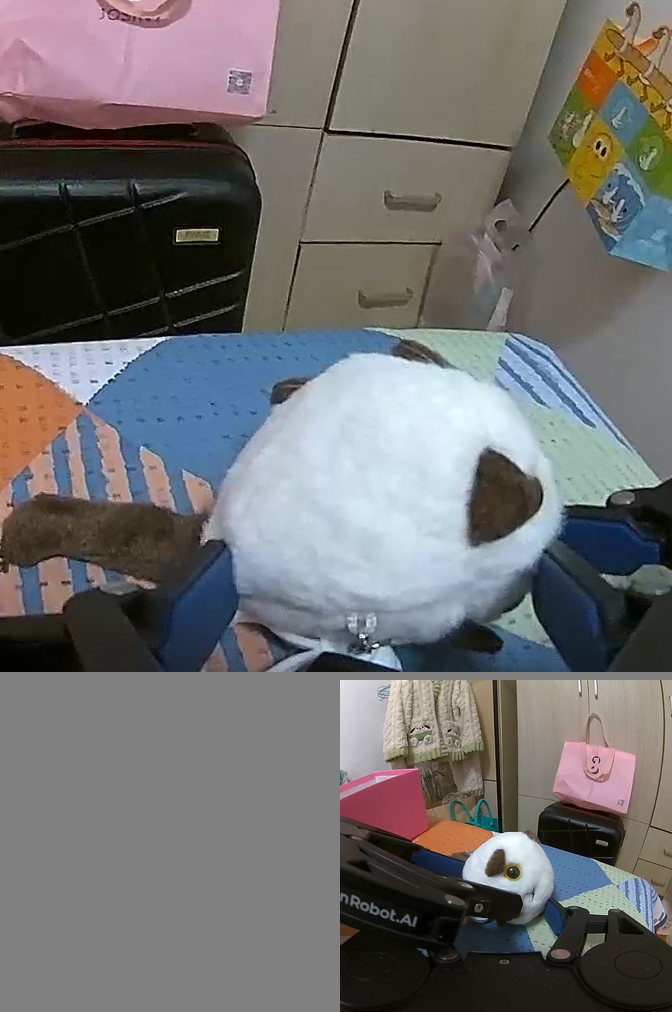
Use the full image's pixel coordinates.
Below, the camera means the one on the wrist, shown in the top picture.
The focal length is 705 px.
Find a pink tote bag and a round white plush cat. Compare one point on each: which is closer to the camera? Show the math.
Pink tote bag: pixel (137, 17), depth ≈ 63.1 cm
Round white plush cat: pixel (372, 497), depth ≈ 14.3 cm
Compare the depths: 14.3 < 63.1
Closer: round white plush cat
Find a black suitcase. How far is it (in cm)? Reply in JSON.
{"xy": [100, 242], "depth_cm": 68.0}
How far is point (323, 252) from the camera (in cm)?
110.6
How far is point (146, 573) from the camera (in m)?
0.18
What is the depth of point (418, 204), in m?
1.12
